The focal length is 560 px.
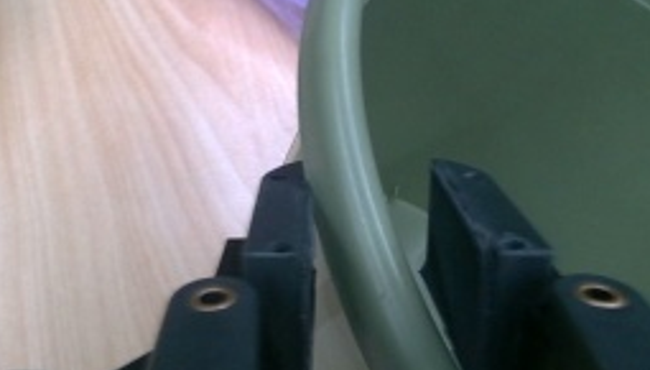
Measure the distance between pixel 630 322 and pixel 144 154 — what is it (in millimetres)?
261

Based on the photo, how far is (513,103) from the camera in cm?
23.3

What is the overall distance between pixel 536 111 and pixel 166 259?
183 mm

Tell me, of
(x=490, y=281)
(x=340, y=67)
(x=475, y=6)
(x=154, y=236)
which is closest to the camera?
(x=490, y=281)

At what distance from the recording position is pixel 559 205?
9.27 inches

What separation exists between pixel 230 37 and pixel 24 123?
0.131 meters

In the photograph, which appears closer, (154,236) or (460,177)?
(460,177)

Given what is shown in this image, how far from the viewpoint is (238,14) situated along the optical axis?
354mm

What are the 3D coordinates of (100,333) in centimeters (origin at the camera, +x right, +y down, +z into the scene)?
(-9.9, 6.5, 24.6)

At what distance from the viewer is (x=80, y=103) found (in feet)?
0.943

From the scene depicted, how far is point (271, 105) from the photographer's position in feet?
1.092

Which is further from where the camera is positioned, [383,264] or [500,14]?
[500,14]

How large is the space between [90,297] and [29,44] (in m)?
0.142

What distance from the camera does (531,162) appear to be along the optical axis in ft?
0.781

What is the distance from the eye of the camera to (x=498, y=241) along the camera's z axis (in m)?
0.076

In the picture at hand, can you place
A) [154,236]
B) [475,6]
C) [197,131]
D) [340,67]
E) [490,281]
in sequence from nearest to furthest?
[490,281]
[340,67]
[475,6]
[154,236]
[197,131]

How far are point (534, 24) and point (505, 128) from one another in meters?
0.045

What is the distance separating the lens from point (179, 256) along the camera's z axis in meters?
0.274

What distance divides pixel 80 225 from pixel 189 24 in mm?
143

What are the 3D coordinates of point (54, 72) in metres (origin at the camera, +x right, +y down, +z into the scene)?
(-0.143, -0.060, 0.290)

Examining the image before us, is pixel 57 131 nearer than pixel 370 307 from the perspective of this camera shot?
No

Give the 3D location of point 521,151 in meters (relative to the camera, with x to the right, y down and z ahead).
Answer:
(0.084, -0.014, 0.239)

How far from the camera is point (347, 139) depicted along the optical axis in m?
0.093
